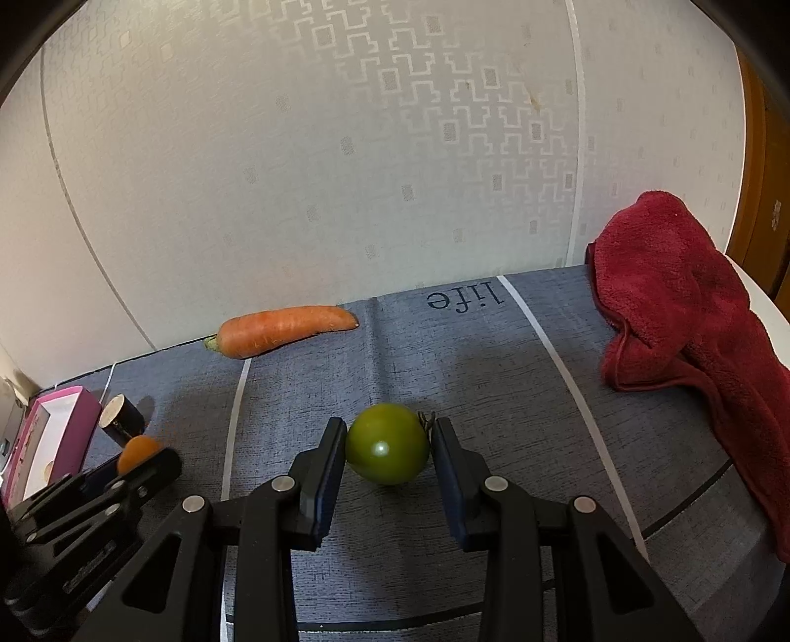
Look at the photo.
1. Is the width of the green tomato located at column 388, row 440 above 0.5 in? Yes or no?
yes
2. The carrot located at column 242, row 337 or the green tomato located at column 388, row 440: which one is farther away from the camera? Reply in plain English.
Measured from the camera, the farther of the carrot located at column 242, row 337 and the green tomato located at column 388, row 440 is the carrot.
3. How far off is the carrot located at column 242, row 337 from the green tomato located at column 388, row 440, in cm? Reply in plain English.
The direct distance between the green tomato located at column 388, row 440 and the carrot located at column 242, row 337 works out to 13.3 cm.
